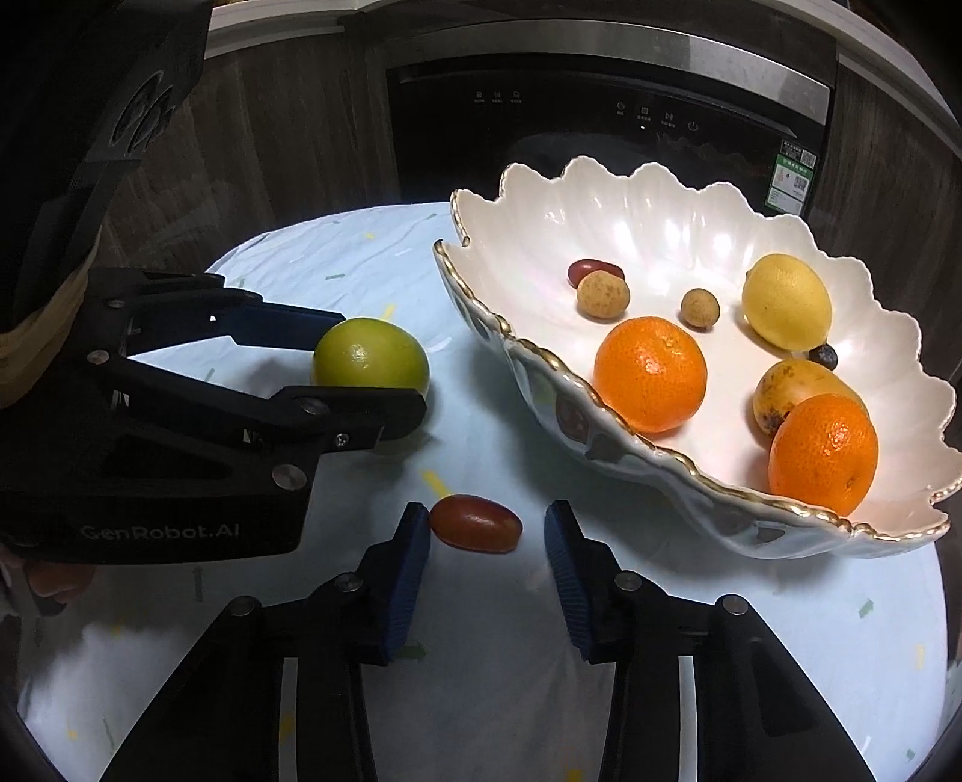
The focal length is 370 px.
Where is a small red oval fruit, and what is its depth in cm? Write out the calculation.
Pixel: (469, 522)
Edge pixels: (469, 550), (481, 497)
Size in pixels = sqrt((481 - 469)^2 + (550 - 497)^2) = 54 px
True size: about 1.8 cm
Depth = focal length * true size / size in pixels = 370 * 1.8 / 54 = 12.3 cm
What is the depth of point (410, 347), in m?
0.134
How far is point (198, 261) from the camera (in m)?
0.353
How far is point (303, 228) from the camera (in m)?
0.305
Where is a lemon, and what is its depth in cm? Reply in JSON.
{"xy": [365, 351], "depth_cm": 12.4}
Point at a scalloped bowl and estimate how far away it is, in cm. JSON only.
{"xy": [673, 237], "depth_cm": 22.0}
